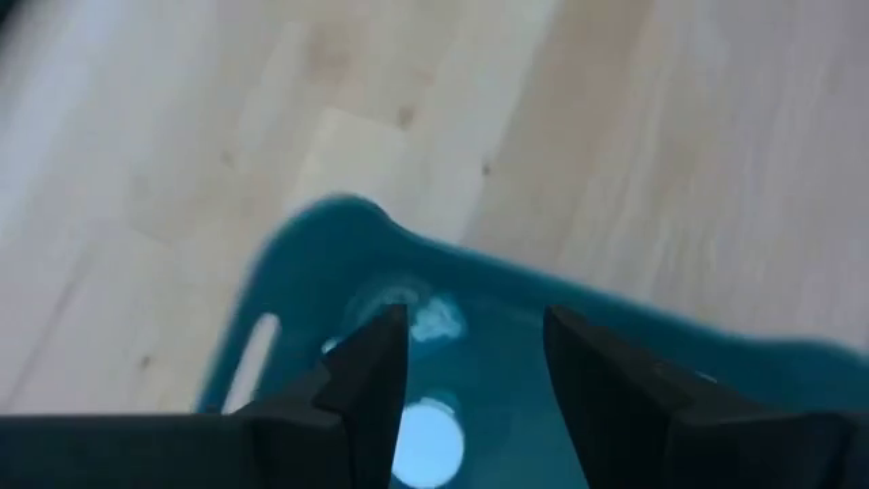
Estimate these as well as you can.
Please give the horizontal and the vertical move that line up the jaws with the white cap at pixel (429, 448).
A. 0.013 metres to the left; 0.054 metres down
B. 0.013 metres to the left; 0.054 metres up
A
How far ahead along the tool axis is the teal bin at pixel (342, 265) from the TCP?
A. 0.326 metres
B. 0.151 metres
C. 0.070 metres
D. 0.033 metres
C
If the hand keeps moving straight where it points, how far until the fingertips are level with the white cap at pixel (429, 448) in metres?
0.015 metres
Give the horizontal offset in the image from the fingertips to the teal bin at pixel (342, 265).
A. 0.049 metres to the right
B. 0.049 metres to the left
B
